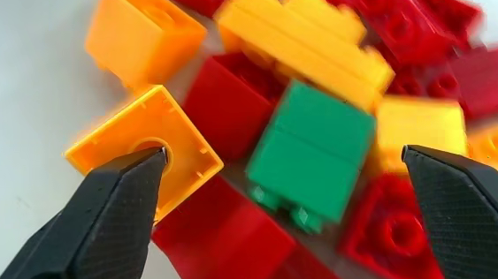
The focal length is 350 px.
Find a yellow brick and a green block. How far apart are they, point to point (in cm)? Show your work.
Yellow brick: at (429, 123), depth ≈ 11.9 cm
Green block: at (311, 116), depth ≈ 11.4 cm
Gap across the image ≈ 4.1 cm
Depth gap = 11.9 - 11.4 = 0.5 cm
Straight-line distance = sqrt(gap across the image^2 + depth gap^2) = sqrt(4.1^2 + 0.5^2) = 4.1 cm
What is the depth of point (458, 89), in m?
0.134
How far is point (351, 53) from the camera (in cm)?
12.6
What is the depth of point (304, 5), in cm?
13.1
